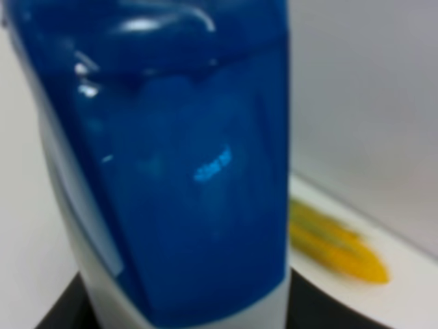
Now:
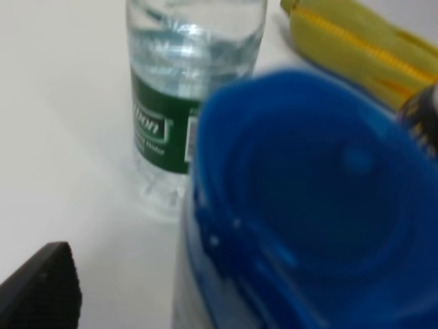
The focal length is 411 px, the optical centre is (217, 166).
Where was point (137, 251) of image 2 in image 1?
out of view
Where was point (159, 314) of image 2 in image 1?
out of view
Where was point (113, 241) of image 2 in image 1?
out of view
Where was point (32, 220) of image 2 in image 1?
out of view
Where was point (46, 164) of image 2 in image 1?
out of view
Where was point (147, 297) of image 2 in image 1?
out of view
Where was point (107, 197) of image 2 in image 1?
out of view
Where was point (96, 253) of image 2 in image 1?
out of view
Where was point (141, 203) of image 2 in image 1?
out of view
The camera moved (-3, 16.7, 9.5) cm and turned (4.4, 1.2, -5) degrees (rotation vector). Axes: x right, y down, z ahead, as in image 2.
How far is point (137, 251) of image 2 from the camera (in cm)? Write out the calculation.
Match in image 1: out of view, so can't triangulate
Estimated depth ≈ 20.3 cm
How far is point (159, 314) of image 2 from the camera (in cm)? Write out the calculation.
Match in image 1: out of view, so can't triangulate
Estimated depth ≈ 18.6 cm
